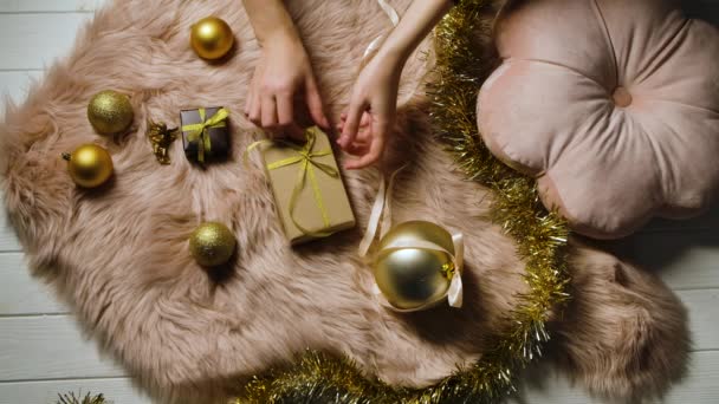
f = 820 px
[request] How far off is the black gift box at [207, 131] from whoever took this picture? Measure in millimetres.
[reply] The camera is 1088 mm from the black gift box at [207, 131].
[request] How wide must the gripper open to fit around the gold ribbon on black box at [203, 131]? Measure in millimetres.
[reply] Something like 69 mm.
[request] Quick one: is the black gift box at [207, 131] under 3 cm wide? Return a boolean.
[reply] False
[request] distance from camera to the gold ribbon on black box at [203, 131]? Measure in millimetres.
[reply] About 1084 mm from the camera.
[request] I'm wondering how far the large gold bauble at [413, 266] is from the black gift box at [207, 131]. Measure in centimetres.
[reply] The distance is about 32.8 cm.
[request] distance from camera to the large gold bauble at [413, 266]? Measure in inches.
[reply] 39.9 in.
